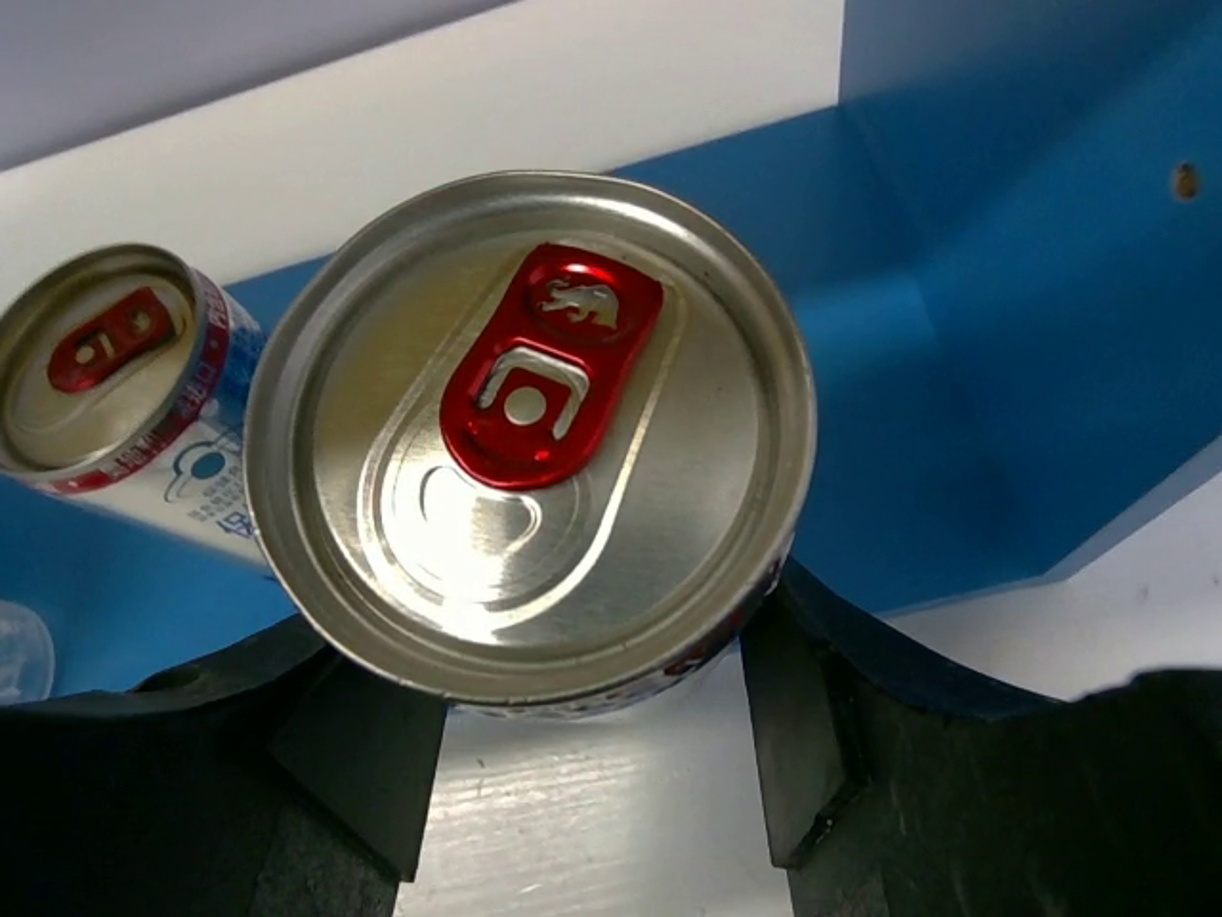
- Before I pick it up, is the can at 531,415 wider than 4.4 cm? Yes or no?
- yes
